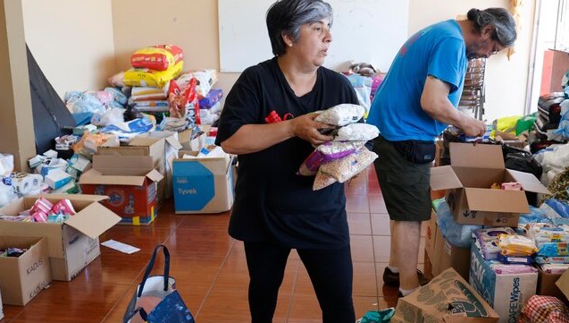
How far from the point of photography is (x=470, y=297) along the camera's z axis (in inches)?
87.8

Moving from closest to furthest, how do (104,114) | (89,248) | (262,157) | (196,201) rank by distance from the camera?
(262,157), (89,248), (196,201), (104,114)

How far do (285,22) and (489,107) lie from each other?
5.37 metres

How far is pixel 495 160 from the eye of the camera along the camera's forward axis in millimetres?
2888

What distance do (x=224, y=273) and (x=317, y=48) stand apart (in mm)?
1738

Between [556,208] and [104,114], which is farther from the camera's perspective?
[104,114]

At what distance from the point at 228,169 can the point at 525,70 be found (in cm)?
393

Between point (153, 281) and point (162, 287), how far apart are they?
51 mm

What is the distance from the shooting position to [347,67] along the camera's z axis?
6.53 m

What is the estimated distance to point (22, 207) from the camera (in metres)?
3.39

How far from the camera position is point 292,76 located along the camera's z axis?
1.82m

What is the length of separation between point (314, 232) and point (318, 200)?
0.10m

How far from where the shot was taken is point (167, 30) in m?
6.68

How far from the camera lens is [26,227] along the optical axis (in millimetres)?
2951

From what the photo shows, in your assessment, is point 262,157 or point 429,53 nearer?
point 262,157

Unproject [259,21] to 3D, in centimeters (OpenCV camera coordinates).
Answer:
(-28, -154, 653)

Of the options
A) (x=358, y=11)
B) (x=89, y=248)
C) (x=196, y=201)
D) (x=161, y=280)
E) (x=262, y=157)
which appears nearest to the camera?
(x=262, y=157)

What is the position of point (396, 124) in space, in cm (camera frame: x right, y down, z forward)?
(48, -16, 252)

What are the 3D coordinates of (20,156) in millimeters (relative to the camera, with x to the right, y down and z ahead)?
(-1729, -34, 3862)

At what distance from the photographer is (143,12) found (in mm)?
6639

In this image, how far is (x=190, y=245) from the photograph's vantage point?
356cm

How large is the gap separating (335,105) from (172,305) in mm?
992

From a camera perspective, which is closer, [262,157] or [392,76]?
[262,157]
